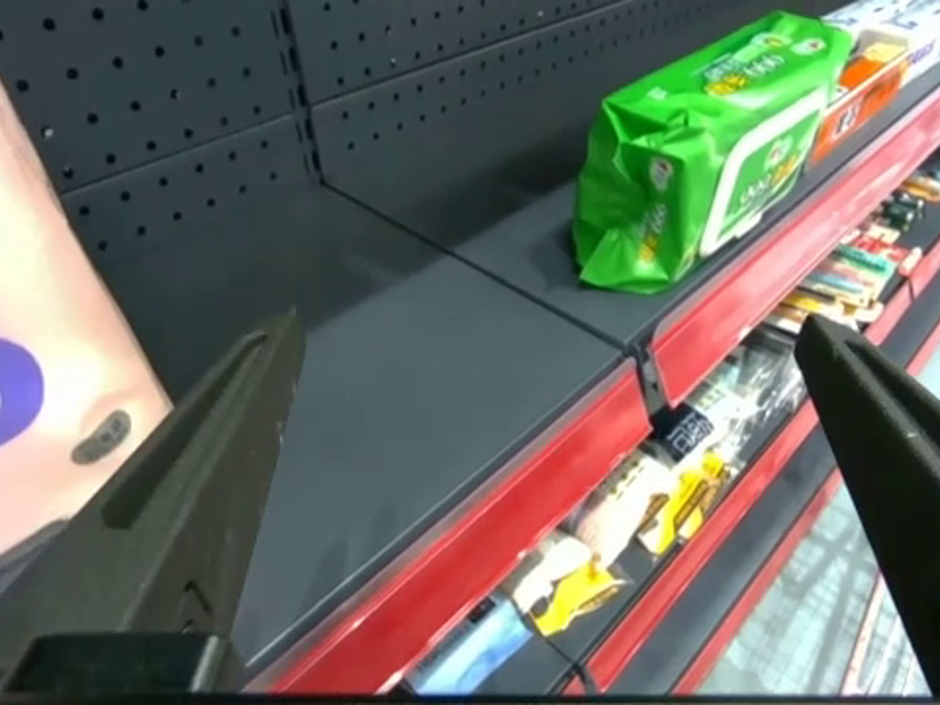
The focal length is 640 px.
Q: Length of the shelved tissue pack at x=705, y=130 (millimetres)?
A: Somewhere around 215 millimetres.
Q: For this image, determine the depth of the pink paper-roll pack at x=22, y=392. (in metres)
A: Approximately 0.236 metres.
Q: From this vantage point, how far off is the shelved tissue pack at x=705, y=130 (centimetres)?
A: The shelved tissue pack at x=705, y=130 sits about 31.1 centimetres away.
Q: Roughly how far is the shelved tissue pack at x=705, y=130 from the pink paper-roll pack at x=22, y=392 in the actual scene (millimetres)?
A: That's roughly 313 millimetres.
